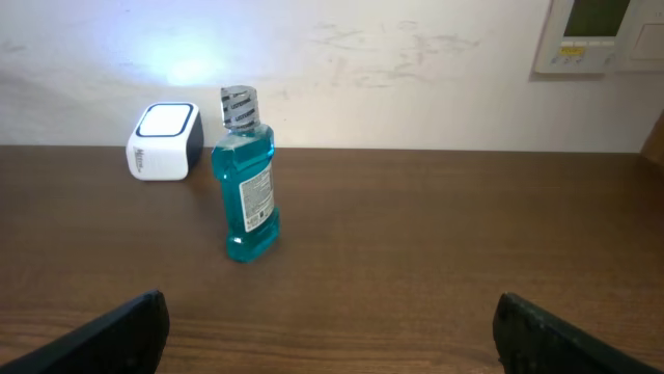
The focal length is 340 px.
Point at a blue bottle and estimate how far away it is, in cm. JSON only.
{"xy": [243, 152], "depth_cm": 30.1}
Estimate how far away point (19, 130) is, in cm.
64.0
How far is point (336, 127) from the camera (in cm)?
61.5
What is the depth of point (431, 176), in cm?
53.8
